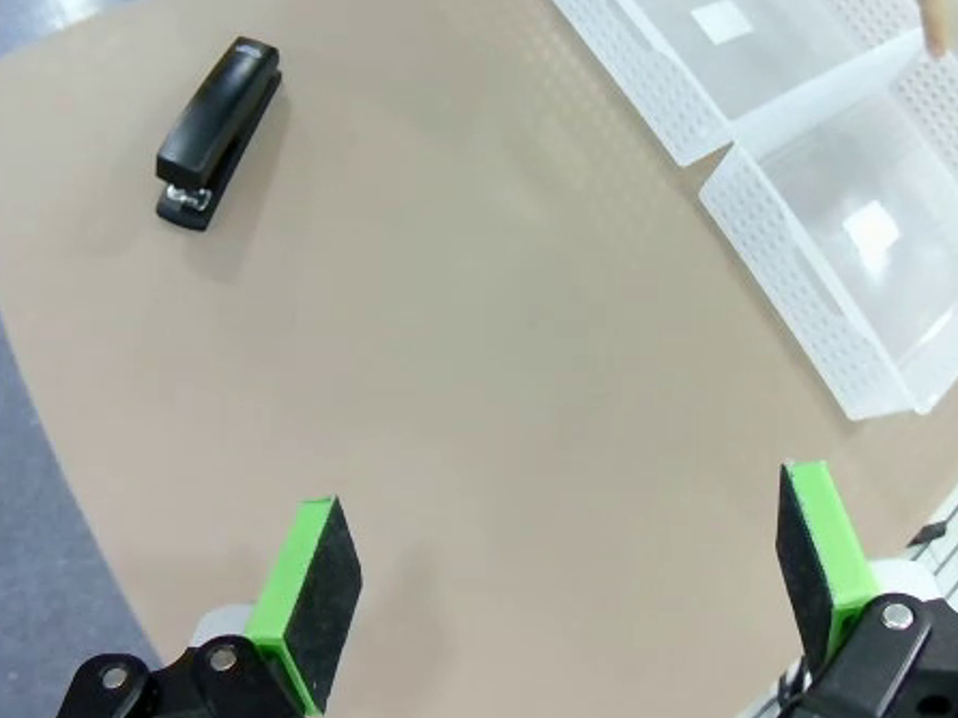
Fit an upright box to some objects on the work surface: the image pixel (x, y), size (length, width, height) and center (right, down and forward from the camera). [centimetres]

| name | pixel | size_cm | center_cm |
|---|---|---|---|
| black stapler | [202, 151] | [11.1, 4.0, 5.6] | [-14.9, -13.0, 42.2] |

